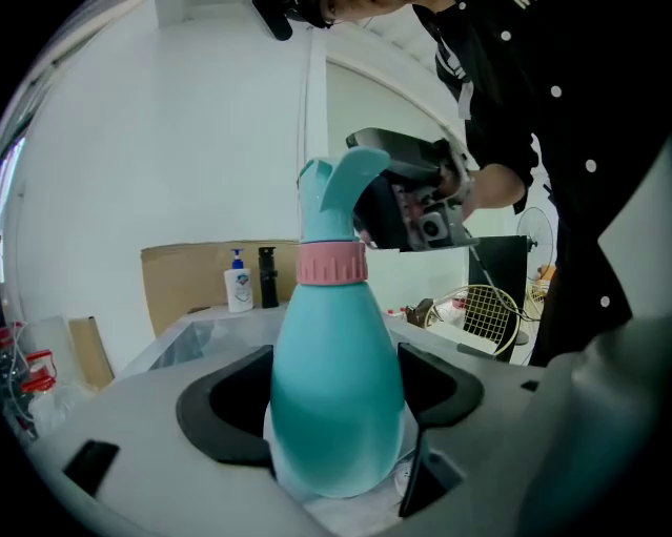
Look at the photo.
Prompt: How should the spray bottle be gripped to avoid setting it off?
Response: Hold it by the body, clear of the trigger

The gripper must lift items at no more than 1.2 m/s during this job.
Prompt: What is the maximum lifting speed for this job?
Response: The maximum lifting speed is 1.2 m/s.

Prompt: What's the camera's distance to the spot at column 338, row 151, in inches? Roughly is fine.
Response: 31 inches

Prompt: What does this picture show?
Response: A wide-angle gripper view shows a teal spray bottle with a pink collar between black jaws, with a person in a dark buttoned top holding a device behind it.

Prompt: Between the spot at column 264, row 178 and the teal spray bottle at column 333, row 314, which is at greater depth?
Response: the spot at column 264, row 178

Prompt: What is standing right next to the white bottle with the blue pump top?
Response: A slim black bottle-like object

